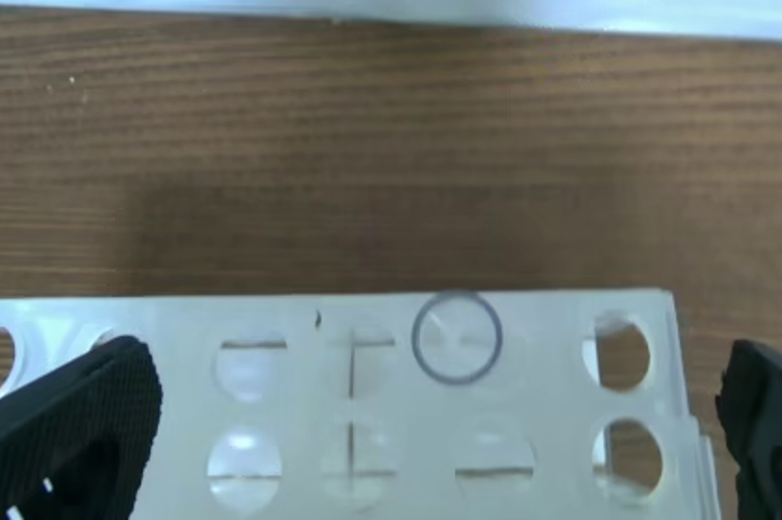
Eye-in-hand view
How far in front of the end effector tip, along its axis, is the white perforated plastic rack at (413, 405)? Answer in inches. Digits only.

1.0

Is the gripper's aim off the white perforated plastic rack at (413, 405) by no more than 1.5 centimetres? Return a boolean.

False

